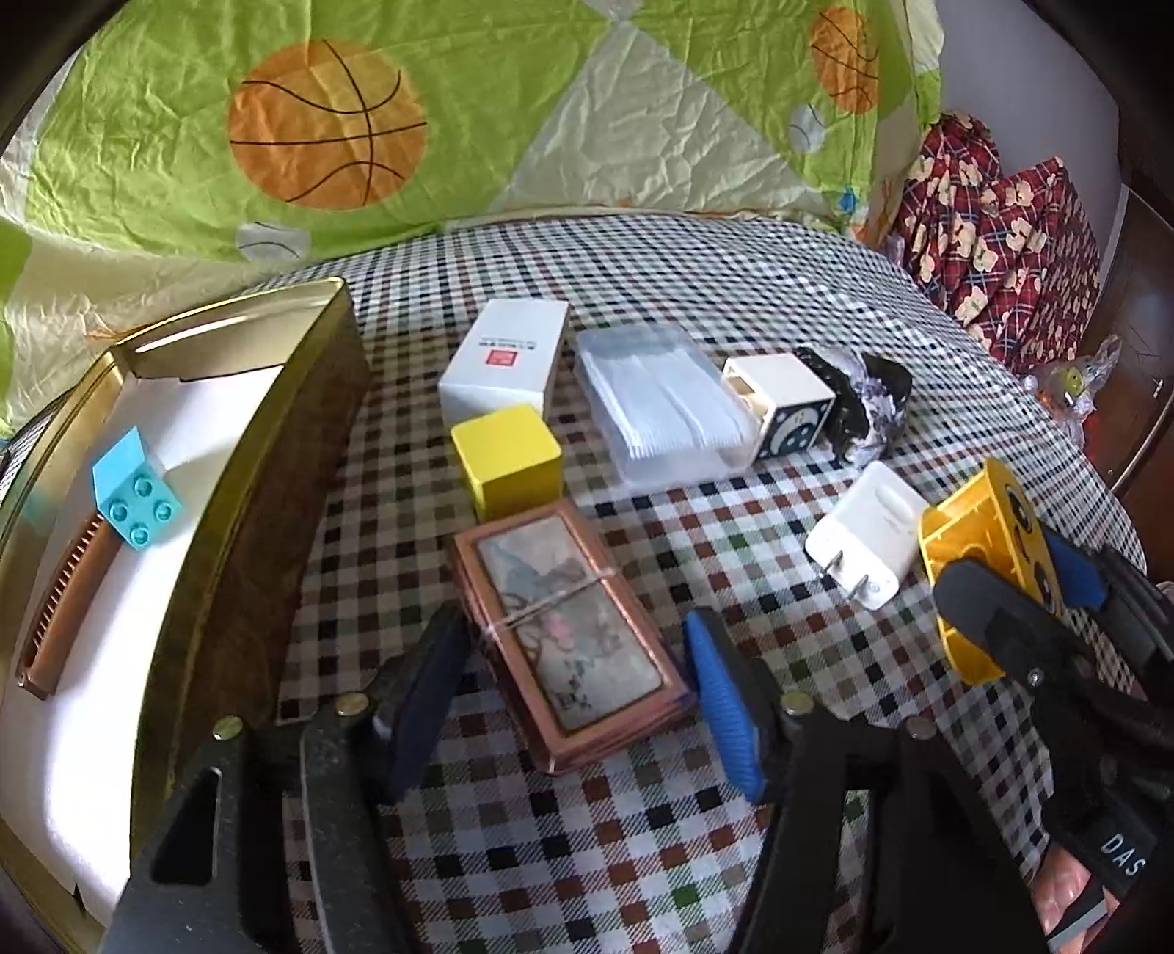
Identify whichever of the brown picture box at pixel (585, 671) and the white carton at pixel (503, 365) lies farther from the camera. white carton
Find the true width of the brown picture box at pixel (585, 671). In inches, please. 1.6
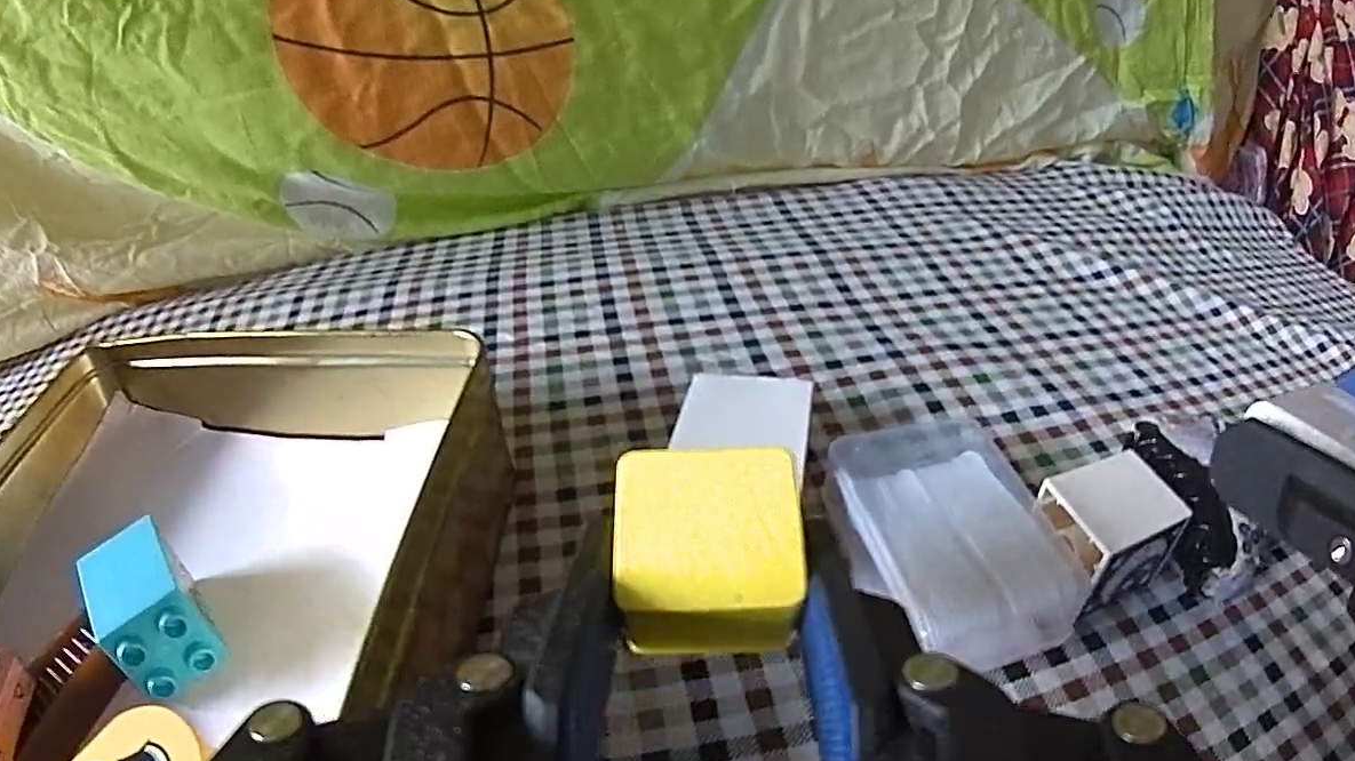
Find the true width of the yellow block at pixel (704, 523). In inches, please. 1.1
